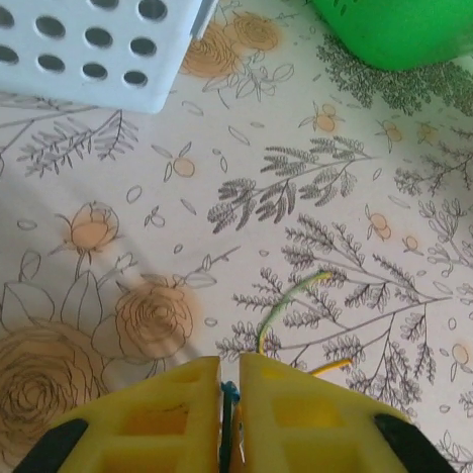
Compute the left/right, up/down and forward/back components of the move to the green basket @ <397, 28>, in the hand frame. No need to be exact. Reply in plain English.
To land the fingertips on the green basket @ <397, 28>, translate the gripper 9 cm to the right, 8 cm up and 17 cm forward.
Estimate the gripper-frame move that brings the fingertips to the pale blue perforated basket @ <108, 48>. No need to be exact. Reply in plain English.
The move that takes the tool tip to the pale blue perforated basket @ <108, 48>, in its own frame, is 4 cm to the left, 7 cm up and 8 cm forward.
